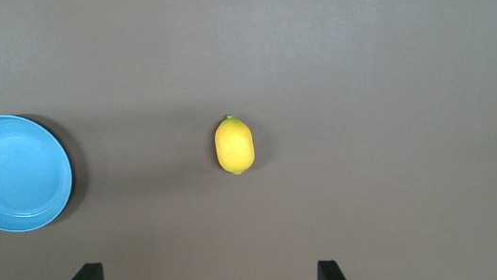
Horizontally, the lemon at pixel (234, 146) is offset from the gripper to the right.
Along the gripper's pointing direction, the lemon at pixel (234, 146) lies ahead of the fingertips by 39 cm.
